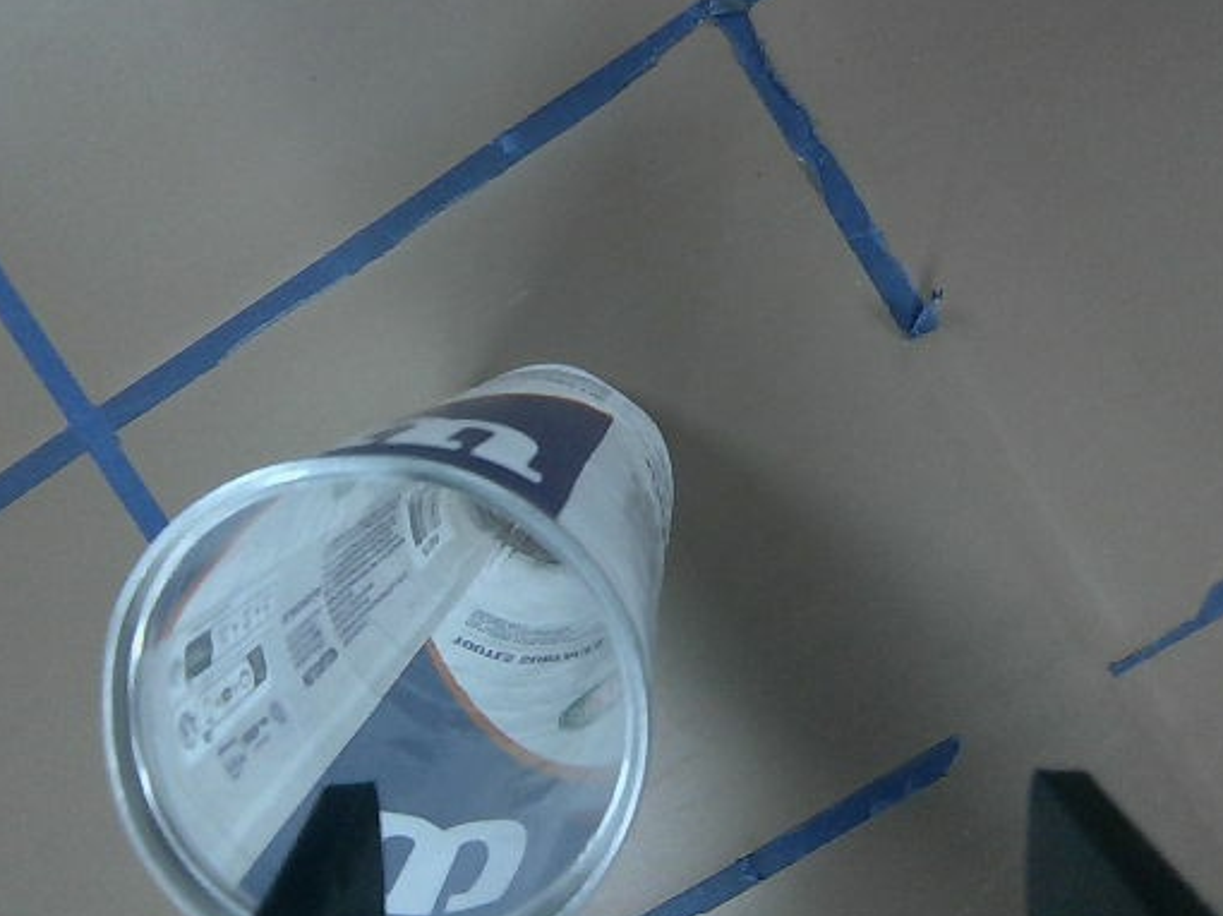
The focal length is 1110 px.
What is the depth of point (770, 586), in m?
0.355
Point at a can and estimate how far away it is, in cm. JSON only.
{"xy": [408, 612], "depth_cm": 26.1}
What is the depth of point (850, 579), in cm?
35.3
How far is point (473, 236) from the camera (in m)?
0.350
